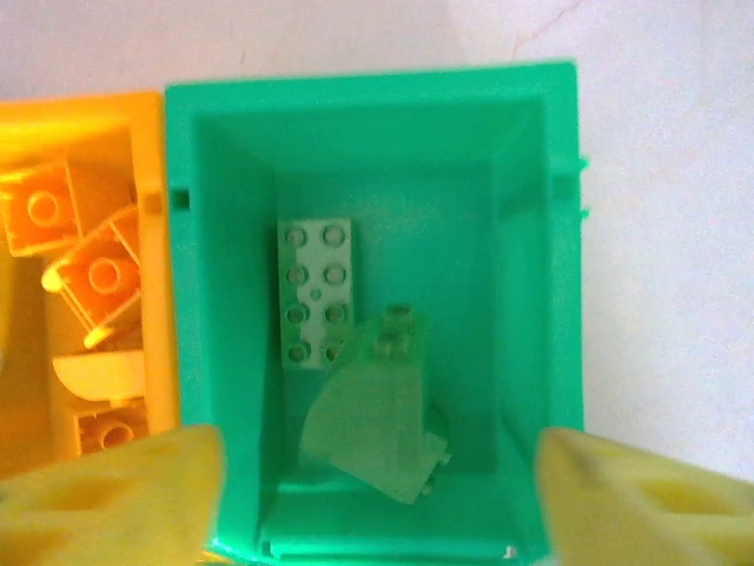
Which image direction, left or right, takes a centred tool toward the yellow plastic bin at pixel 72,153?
Left.
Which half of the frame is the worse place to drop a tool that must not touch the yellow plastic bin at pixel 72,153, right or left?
Left.
